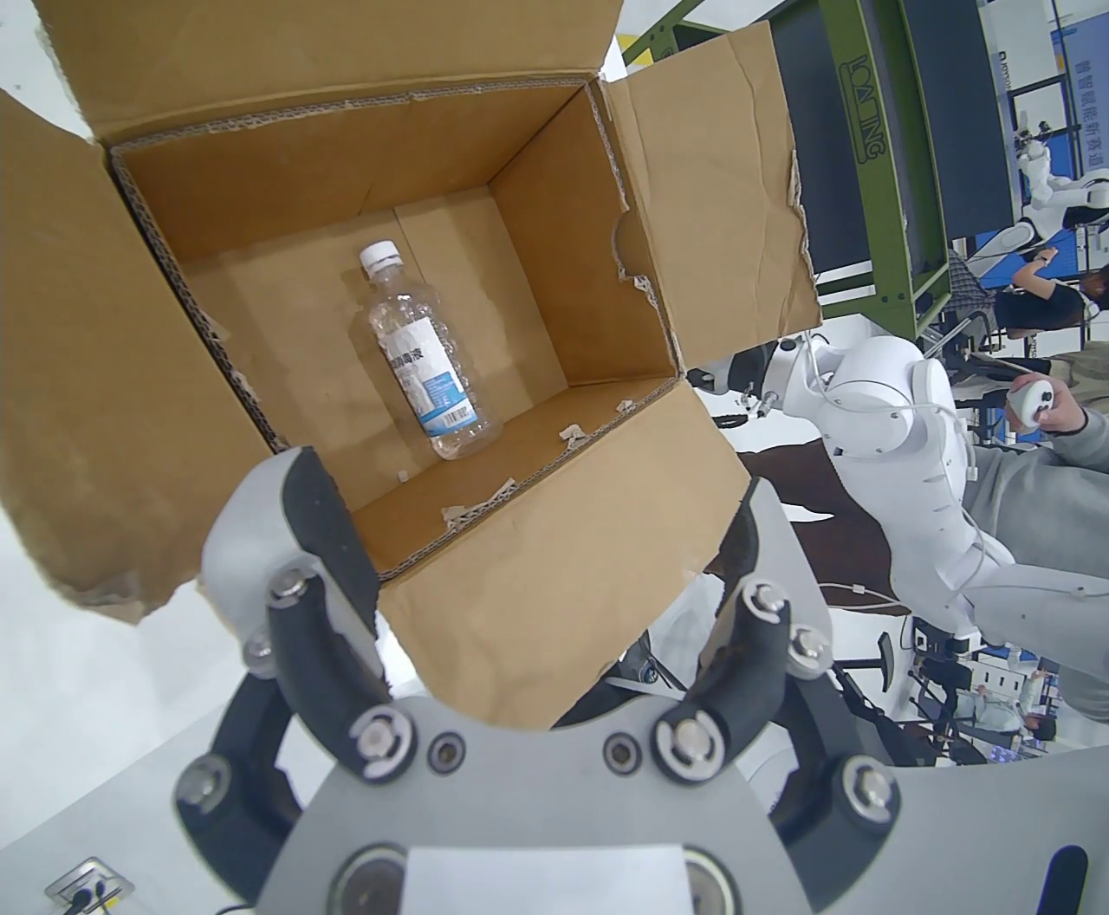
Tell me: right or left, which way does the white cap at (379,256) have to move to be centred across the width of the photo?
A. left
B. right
B.

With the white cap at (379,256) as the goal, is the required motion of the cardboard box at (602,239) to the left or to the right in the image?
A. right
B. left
B.

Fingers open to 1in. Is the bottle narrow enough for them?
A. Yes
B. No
B.

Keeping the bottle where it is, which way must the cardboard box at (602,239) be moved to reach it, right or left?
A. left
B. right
A.

